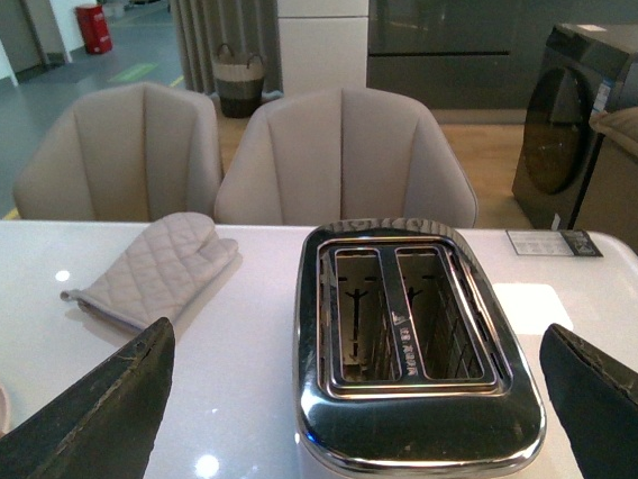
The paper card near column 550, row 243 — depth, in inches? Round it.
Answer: 29
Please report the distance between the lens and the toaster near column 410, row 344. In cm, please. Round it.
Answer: 30
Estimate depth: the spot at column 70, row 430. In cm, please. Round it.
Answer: 7
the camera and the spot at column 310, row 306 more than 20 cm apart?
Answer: yes
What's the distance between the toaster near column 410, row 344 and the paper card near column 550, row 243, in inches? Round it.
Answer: 21
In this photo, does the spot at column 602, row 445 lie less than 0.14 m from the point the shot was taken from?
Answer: yes
